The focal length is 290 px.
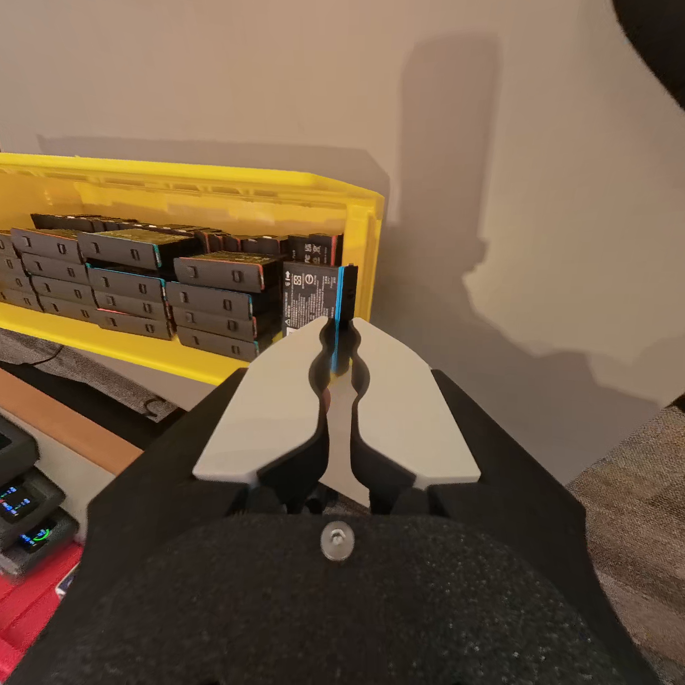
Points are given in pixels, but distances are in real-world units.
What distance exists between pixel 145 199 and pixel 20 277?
103 millimetres

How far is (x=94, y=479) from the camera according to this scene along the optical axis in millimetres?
286

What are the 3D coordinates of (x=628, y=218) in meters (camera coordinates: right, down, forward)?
(0.156, -0.068, 0.157)

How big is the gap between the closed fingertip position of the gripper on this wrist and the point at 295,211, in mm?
108

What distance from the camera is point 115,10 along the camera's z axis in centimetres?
19.0

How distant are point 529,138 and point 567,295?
9.4cm

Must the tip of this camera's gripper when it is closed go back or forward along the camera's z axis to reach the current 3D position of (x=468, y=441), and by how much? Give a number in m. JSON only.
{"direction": "back", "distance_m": 0.072}

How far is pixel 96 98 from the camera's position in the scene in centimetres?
21.9

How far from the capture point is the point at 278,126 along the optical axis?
19.0 cm

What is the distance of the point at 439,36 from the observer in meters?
0.15

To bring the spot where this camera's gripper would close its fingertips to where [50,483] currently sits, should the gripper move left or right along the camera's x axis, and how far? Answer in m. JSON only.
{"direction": "left", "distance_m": 0.323}

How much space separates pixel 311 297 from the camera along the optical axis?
0.15m

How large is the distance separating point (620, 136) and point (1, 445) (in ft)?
1.70

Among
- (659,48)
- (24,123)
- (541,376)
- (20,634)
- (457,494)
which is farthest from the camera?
(20,634)

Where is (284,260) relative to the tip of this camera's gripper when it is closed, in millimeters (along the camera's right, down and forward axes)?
(-32, -38, 22)

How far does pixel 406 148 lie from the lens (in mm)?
174

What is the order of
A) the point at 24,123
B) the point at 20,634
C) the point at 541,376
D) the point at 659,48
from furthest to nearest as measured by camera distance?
the point at 20,634, the point at 24,123, the point at 541,376, the point at 659,48

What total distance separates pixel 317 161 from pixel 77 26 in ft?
0.65

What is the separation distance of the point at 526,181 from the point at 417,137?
0.221 ft

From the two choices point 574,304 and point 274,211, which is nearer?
point 574,304

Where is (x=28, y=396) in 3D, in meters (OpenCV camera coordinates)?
(-0.328, 0.056, 0.300)

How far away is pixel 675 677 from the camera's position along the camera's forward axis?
3.960 ft

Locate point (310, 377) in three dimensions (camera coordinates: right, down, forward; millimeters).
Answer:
(-10, 11, 91)

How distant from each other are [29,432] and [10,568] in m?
0.15

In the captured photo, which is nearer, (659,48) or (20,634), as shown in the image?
(659,48)

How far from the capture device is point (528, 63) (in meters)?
0.14

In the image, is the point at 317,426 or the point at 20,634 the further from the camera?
the point at 20,634
